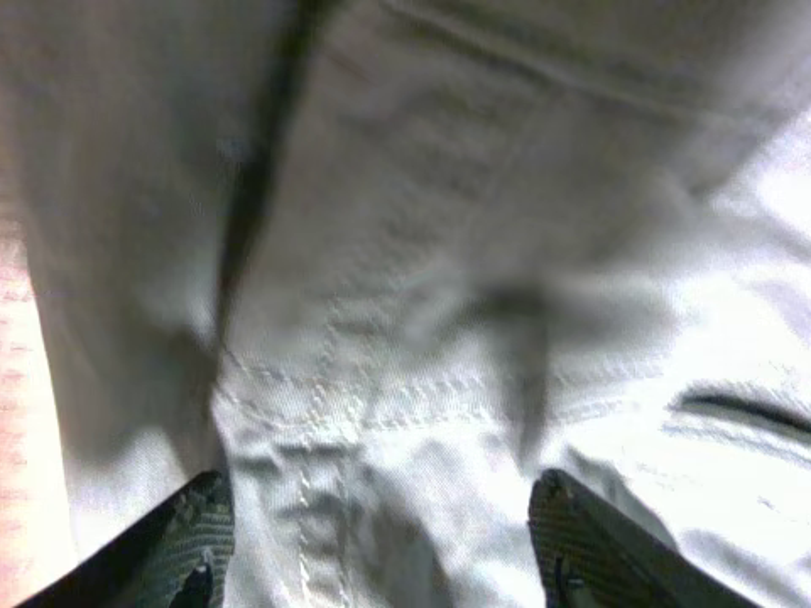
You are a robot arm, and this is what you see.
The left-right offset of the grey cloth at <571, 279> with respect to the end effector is 41 mm to the right.
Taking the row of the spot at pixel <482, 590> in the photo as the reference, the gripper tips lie above it.
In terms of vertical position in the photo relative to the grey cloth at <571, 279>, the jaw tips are further down.
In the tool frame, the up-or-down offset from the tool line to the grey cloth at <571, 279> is 26 mm up.
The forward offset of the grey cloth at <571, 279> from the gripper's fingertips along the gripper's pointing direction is 35 mm.
